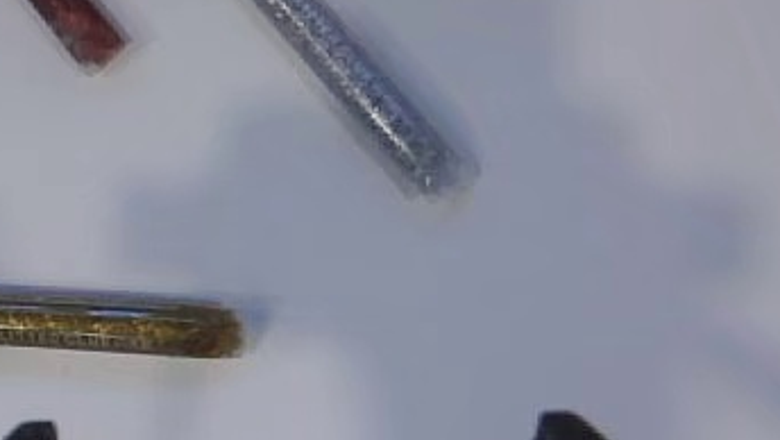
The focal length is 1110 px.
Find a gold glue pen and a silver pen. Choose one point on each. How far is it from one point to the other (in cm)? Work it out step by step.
Gold glue pen: at (48, 320), depth ≈ 29.7 cm
Silver pen: at (425, 166), depth ≈ 29.0 cm
Gap across the image ≈ 10.8 cm
Depth gap = 29.7 − 29.0 = 0.7 cm
Distance = √(gap across the image² + depth gap²) = √(10.8² + 0.7²) = 10.8 cm
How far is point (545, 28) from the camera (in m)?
0.301
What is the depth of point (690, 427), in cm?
28.6
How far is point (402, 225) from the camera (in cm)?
30.0
